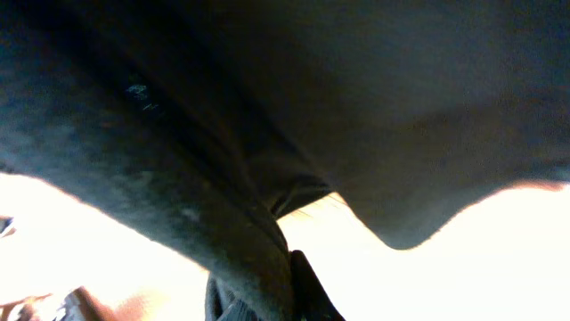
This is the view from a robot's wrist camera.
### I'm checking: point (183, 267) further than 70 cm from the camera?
no

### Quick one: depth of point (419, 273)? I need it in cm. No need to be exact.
25

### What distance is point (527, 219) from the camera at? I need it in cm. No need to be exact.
22

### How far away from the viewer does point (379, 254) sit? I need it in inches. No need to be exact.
10

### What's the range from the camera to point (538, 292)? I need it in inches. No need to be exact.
8

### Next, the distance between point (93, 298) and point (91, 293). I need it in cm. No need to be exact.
1

